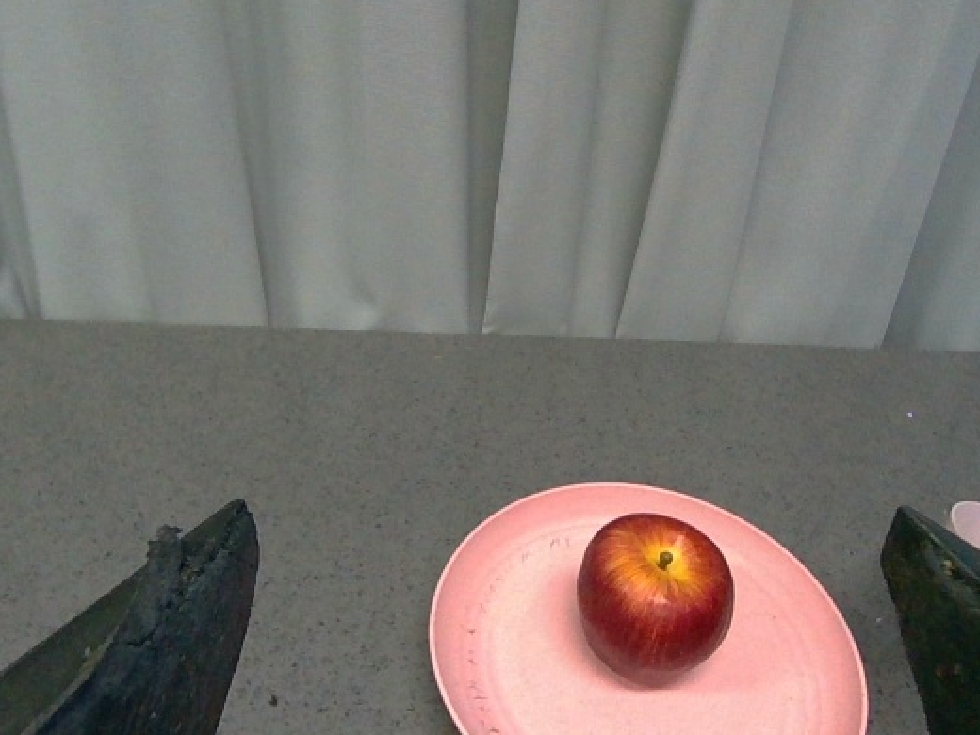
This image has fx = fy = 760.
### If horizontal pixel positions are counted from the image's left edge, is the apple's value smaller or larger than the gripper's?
larger

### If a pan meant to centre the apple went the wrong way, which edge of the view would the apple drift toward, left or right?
right

